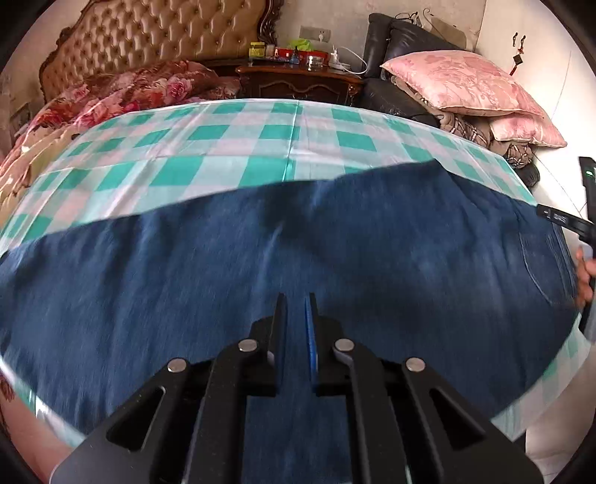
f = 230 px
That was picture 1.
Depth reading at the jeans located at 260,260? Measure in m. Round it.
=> ~0.15 m
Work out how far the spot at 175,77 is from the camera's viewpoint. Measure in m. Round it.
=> ~0.68 m
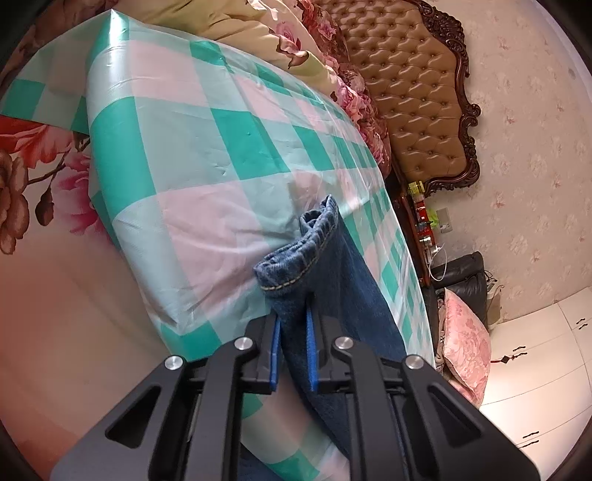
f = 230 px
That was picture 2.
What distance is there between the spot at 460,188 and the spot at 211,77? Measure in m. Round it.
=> ~1.65 m
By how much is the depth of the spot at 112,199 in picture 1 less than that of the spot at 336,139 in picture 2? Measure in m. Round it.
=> 0.12 m
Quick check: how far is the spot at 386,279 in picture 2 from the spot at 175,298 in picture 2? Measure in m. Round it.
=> ~0.34 m
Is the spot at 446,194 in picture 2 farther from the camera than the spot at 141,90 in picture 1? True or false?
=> true
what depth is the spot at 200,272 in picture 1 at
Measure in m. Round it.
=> ~0.15 m
